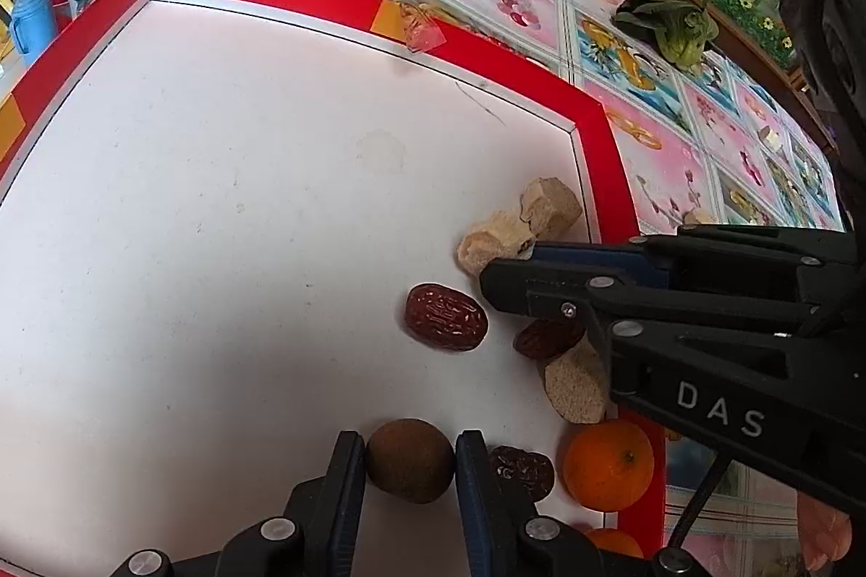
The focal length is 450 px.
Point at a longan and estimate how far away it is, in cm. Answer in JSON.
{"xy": [408, 460], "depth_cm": 11.2}
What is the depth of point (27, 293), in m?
0.104
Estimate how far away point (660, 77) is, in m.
0.340
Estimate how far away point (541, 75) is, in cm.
20.3
